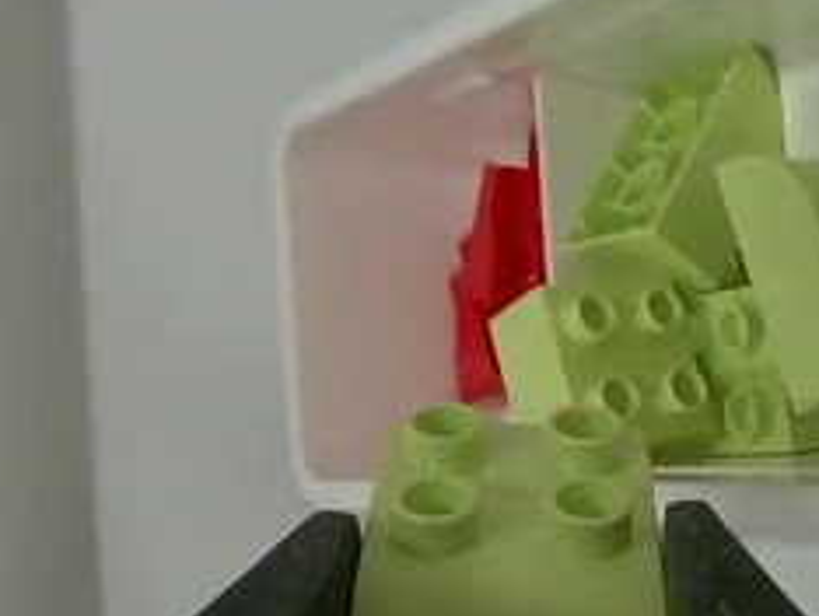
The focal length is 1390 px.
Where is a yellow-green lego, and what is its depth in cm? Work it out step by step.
Location: (792, 208)
Endpoints: (786, 161), (807, 412)
Size in the image = √((807 − 786)² + (412 − 161)²) = 252 px
Actual size ≈ 4.2 cm
Depth = focal length × actual size ÷ size in the image = 1390 × 4.2 ÷ 252 = 23.2 cm
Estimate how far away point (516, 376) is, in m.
0.258
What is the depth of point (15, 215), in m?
0.770
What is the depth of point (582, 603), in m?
0.134
